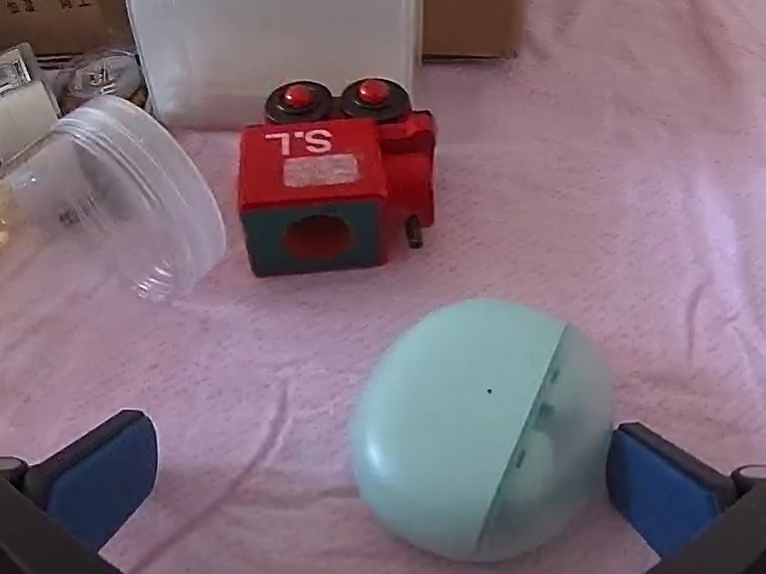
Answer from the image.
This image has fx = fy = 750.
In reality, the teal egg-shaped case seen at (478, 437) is 5.2cm wide.
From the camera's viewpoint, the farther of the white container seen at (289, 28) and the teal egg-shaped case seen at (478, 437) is the white container.
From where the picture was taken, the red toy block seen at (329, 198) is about 17.6cm away.
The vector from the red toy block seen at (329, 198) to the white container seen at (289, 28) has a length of 5.8cm.
